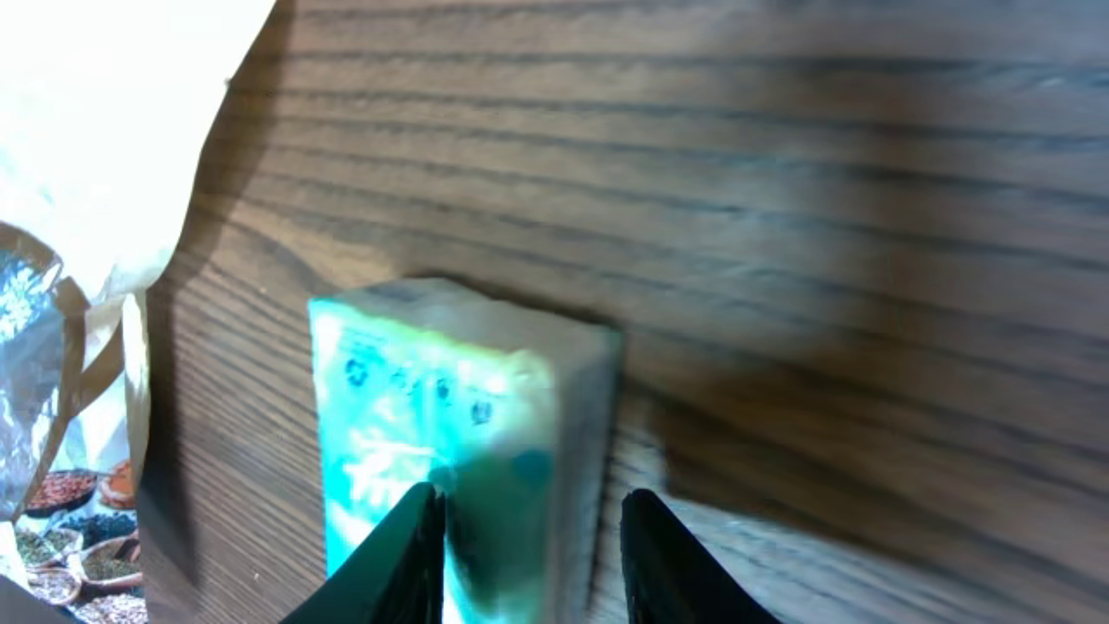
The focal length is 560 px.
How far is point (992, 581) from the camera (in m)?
0.08
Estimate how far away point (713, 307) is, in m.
0.09
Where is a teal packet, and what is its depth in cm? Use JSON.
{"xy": [468, 380], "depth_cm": 8.7}
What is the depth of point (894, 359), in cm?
8.1
